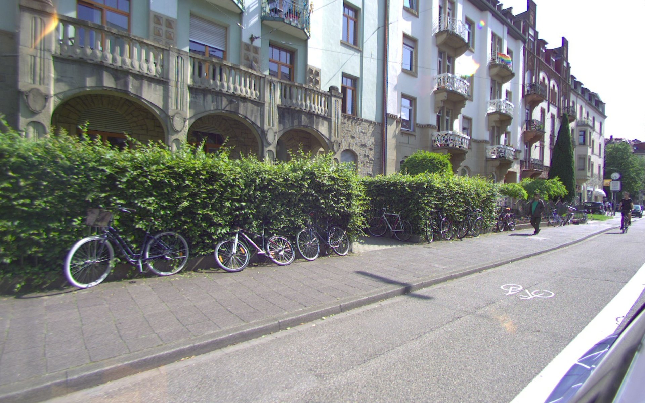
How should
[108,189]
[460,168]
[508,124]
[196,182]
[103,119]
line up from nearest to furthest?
[108,189] < [196,182] < [103,119] < [460,168] < [508,124]

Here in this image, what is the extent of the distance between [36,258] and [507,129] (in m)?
33.0

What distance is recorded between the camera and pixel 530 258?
8.88 m

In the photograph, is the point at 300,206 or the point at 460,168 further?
the point at 460,168

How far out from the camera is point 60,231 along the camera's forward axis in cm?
477

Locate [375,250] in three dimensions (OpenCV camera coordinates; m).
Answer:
(1.49, 1.32, 8.71)

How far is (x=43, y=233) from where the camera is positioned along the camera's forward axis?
4625 millimetres

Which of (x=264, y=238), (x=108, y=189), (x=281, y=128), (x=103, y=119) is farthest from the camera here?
(x=281, y=128)

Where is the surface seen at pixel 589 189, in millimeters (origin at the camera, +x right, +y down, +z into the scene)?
(38885, -1080, 47789)

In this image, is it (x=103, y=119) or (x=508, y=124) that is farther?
(x=508, y=124)

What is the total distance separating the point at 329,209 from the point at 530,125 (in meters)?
33.9

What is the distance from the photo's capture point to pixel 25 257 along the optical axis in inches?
183

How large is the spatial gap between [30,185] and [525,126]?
1439 inches

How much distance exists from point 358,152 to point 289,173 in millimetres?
10493

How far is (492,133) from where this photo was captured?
88.2 feet

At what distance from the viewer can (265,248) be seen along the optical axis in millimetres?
6647

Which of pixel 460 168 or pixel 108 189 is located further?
pixel 460 168

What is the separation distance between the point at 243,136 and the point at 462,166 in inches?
697

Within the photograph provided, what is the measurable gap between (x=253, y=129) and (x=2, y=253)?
780cm

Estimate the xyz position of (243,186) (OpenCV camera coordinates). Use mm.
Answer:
(-1374, -199, 6149)

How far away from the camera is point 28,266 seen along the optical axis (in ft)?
14.9

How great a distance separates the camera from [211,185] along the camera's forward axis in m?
6.08

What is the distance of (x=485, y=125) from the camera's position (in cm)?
2579
